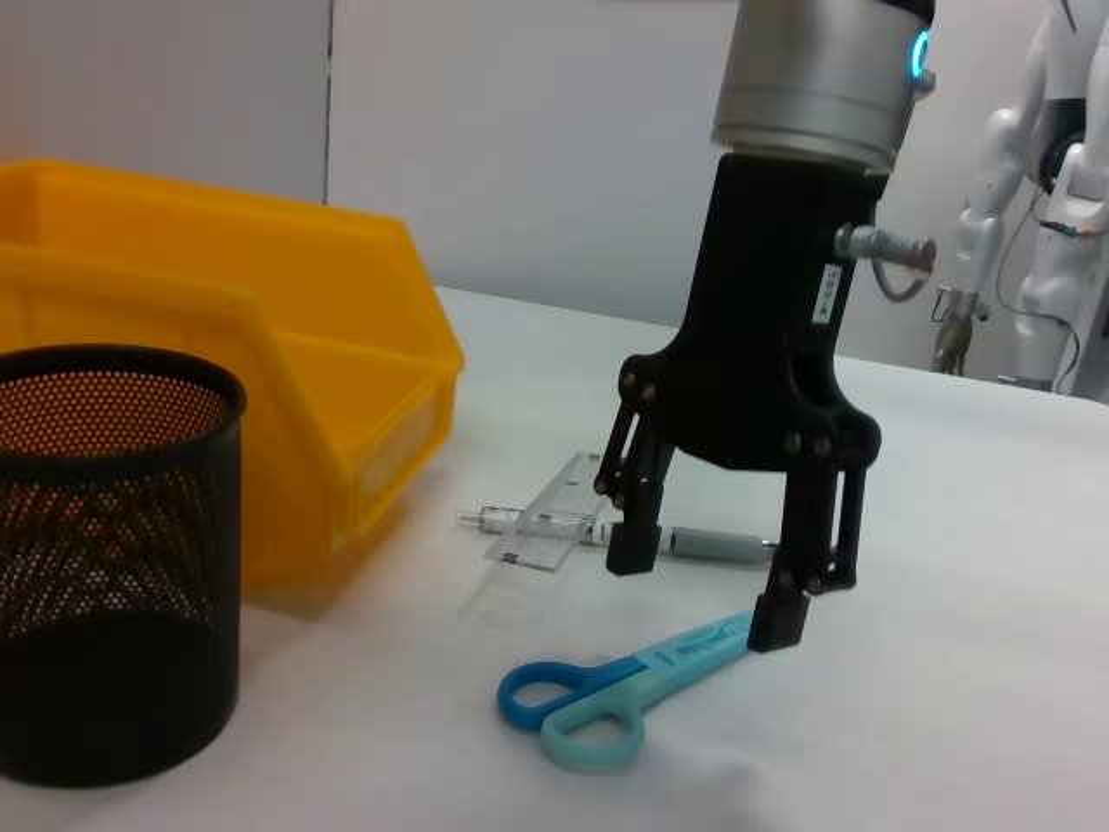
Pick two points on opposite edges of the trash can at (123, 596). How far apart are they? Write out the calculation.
Actual size ≈ 12.9 cm
Edge pixels: (123, 347), (123, 780)
Apparent size = 780 − 347 = 433 px
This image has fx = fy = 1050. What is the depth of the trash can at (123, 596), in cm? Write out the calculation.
Depth = focal length × actual size / apparent size = 1050 × 12.9 / 433 = 31.3 cm
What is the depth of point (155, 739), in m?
0.304
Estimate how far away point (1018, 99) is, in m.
2.090
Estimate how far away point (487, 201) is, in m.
0.823
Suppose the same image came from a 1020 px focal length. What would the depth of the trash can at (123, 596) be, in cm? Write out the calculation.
Depth = focal length × actual size / apparent size = 1020 × 12.9 / 433 = 30.4 cm
